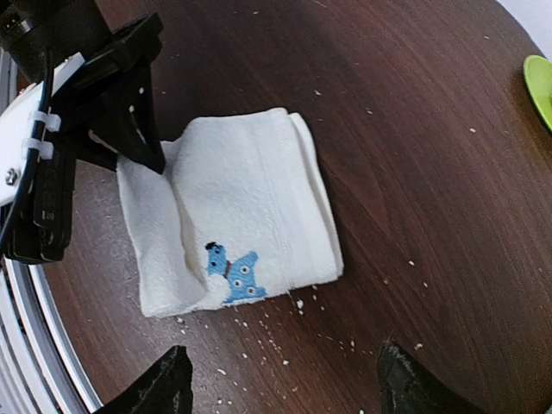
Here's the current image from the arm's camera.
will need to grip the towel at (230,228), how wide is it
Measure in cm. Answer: 13.5 centimetres wide.
